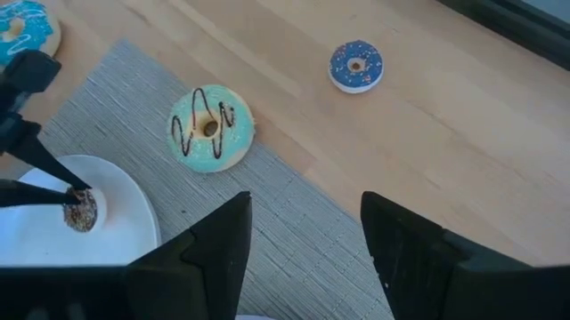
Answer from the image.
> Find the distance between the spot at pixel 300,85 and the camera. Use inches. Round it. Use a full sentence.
Seen from the camera, the spot at pixel 300,85 lies at a depth of 11 inches.
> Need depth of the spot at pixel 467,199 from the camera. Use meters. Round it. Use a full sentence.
The range from the camera to the spot at pixel 467,199 is 0.23 meters.
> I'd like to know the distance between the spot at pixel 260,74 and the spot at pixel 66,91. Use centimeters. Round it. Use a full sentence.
The vector from the spot at pixel 260,74 to the spot at pixel 66,91 has a length of 24 centimeters.
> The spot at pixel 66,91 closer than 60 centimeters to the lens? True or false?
true
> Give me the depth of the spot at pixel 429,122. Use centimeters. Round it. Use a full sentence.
The camera is separated from the spot at pixel 429,122 by 25 centimeters.
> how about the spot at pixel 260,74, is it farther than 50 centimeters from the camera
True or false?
false
